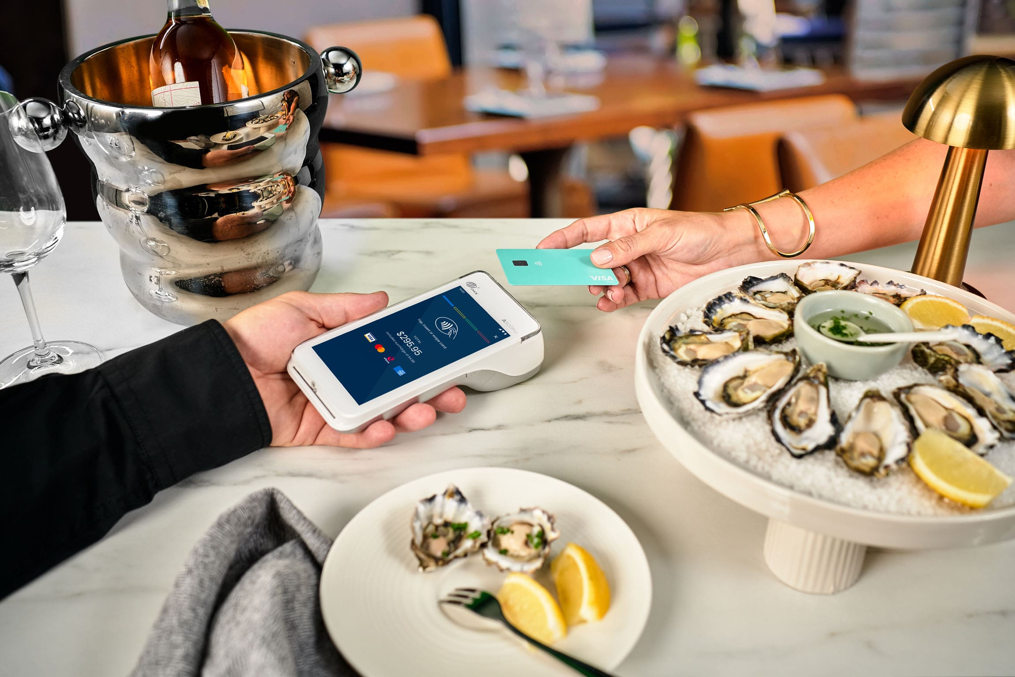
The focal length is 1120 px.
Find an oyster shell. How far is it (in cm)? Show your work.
Position in the image: (745, 380)
Opposite edges: (696, 397), (799, 361)
Size in the image = √((799 - 696)² + (397 - 361)²) = 109 px
Actual size ≈ 6.6 cm
Distance = focal length · actual size / size in the image = 1120 · 6.6 / 109 = 67.8 cm
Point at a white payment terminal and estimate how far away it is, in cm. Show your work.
Position in the image: (419, 352)
Opposite edges: (299, 387), (535, 320)
Size in the image = √((535 - 299)² + (387 - 320)²) = 245 px
Actual size ≈ 16.9 cm
Distance = focal length · actual size / size in the image = 1120 · 16.9 / 245 = 77.3 cm
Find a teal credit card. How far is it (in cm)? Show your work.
Position in the image: (552, 267)
Opposite edges: (501, 262), (615, 275)
Size in the image = √((615 - 501)² + (275 - 262)²) = 115 px
Actual size ≈ 8.7 cm
Distance = focal length · actual size / size in the image = 1120 · 8.7 / 115 = 84.7 cm
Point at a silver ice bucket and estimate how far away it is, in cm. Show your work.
Position in the image: (204, 171)
Opposite edges: (28, 100), (320, 232)
Size in the image = √((320 - 28)² + (232 - 100)²) = 320 px
Actual size ≈ 23.7 cm
Distance = focal length · actual size / size in the image = 1120 · 23.7 / 320 = 83.0 cm
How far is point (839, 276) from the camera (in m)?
0.777
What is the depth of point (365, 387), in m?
0.743
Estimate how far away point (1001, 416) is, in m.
0.646
